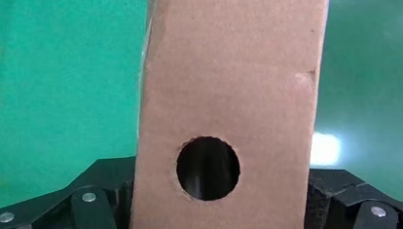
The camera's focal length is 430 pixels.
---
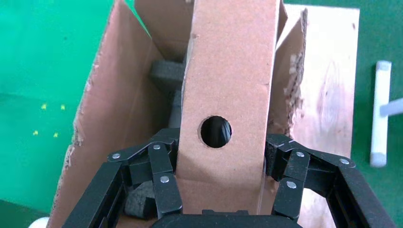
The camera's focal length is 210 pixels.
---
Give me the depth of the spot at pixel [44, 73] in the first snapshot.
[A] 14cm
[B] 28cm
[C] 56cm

C

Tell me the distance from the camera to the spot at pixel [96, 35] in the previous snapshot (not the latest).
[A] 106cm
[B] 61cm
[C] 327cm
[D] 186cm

B

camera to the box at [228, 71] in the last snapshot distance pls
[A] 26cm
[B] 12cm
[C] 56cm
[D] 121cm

B

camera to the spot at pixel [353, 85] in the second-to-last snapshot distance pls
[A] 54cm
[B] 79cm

B

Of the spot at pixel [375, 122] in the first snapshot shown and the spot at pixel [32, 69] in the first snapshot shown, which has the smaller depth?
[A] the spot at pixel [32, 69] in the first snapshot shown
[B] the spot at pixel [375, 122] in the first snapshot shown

A

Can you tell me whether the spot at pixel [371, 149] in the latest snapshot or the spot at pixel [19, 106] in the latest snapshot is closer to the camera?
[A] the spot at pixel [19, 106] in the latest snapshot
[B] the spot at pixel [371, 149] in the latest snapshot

B

